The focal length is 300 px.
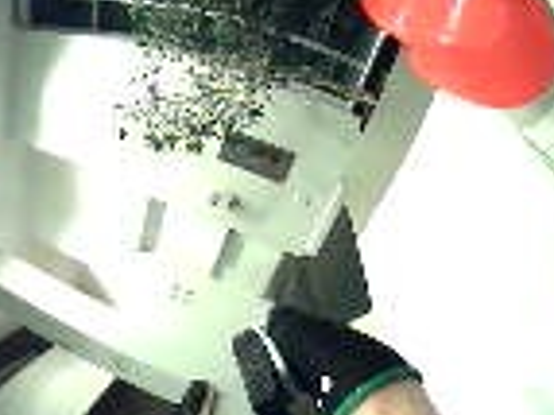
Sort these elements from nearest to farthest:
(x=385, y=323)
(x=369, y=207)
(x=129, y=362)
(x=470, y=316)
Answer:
(x=470, y=316) → (x=385, y=323) → (x=369, y=207) → (x=129, y=362)

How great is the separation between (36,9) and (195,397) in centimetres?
481.1

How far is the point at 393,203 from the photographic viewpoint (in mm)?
626

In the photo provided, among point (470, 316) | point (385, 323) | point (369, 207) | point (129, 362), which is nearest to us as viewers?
point (470, 316)

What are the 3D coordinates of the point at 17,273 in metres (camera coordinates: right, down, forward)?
(-3.064, 0.737, 2.654)

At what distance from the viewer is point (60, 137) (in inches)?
118.18

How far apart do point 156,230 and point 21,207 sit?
247.5 centimetres

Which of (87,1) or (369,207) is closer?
(369,207)

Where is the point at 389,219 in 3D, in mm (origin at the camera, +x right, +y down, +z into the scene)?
(232, 20, 618)

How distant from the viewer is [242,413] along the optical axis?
2.48 metres

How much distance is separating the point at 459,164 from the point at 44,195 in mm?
4703

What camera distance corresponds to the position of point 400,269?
496mm

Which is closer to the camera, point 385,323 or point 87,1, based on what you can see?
point 385,323

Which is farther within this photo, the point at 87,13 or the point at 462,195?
the point at 87,13

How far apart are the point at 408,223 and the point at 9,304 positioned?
13.014 ft

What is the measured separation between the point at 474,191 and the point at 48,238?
197.56 inches

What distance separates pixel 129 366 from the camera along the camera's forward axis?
8.320 ft

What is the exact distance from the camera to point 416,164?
582 millimetres

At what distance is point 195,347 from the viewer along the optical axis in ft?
9.55

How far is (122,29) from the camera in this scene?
2.72 m

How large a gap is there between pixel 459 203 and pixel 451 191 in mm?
34

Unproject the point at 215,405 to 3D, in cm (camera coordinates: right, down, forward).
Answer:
(-51.6, 189.3, 245.1)

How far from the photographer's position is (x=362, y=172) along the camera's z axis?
89.6 centimetres
